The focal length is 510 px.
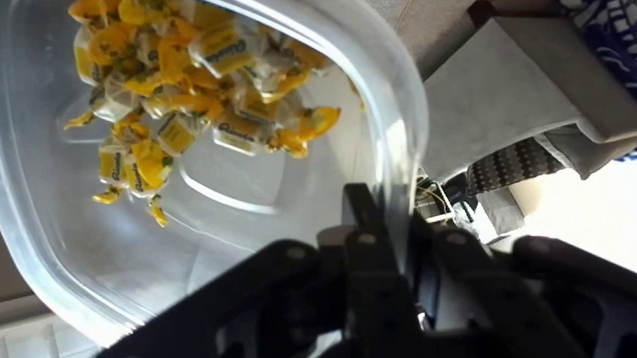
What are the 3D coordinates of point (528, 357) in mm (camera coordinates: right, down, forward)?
(32, 27, 81)

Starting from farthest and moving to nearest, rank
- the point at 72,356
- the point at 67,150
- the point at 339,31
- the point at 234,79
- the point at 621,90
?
the point at 621,90, the point at 72,356, the point at 67,150, the point at 234,79, the point at 339,31

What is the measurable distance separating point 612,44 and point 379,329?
6.321ft

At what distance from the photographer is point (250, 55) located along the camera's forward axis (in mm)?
166

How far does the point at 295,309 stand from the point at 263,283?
1.7cm

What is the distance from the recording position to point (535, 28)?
1754 mm

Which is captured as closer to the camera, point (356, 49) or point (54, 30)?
point (356, 49)

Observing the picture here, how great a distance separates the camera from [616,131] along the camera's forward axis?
158.8 cm

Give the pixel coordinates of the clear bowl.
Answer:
[109, 258]

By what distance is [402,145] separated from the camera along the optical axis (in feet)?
0.485

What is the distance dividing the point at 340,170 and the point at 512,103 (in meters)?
1.710

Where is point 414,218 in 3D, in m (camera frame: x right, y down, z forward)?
(0.026, 0.011, 0.143)

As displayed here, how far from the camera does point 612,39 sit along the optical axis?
5.594 feet

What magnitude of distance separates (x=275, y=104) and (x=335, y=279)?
0.078 m

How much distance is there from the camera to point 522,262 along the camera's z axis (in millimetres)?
121

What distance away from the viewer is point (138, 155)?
0.642ft

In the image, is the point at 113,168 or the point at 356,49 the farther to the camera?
the point at 113,168

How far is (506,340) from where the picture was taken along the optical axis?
0.088m
